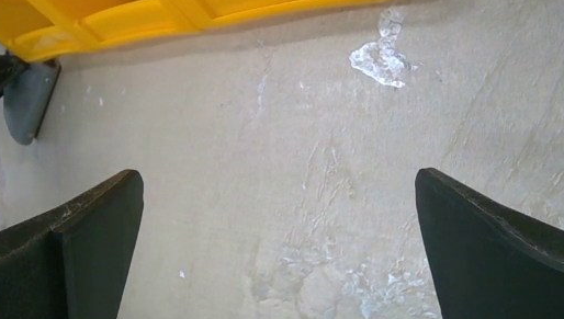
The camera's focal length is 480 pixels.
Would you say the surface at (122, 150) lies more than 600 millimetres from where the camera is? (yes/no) No.
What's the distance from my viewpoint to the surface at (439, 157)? Approximately 223 millimetres.
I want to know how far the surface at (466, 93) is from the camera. The surface at (466, 93) sits about 211 millimetres away.
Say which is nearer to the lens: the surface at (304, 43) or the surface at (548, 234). The surface at (548, 234) is the nearer one.
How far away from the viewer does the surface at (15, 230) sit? The depth is 96 millimetres.
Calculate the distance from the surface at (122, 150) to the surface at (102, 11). Somewhere around 116 millimetres.
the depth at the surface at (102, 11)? The depth is 337 millimetres.
